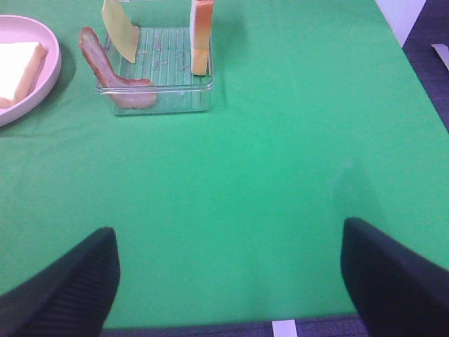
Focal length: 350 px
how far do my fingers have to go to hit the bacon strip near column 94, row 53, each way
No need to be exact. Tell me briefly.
138 mm to the left, 39 mm up and 307 mm forward in the gripper frame.

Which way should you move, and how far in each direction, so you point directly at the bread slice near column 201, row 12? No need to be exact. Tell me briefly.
About 18 mm to the left and 81 mm up.

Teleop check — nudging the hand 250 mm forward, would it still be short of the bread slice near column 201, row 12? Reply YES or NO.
YES

